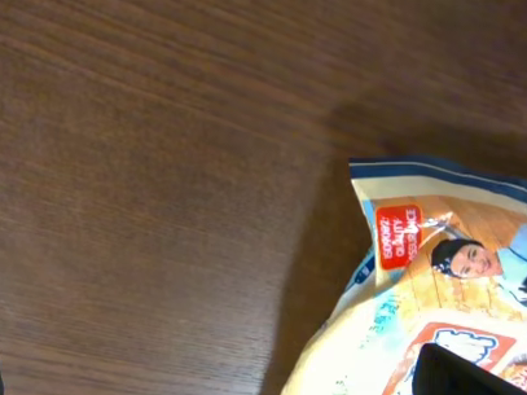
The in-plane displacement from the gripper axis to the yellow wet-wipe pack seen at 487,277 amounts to 5 inches to the right and 1 inch down.
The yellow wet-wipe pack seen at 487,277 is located 5 inches from the end effector's fingertips.
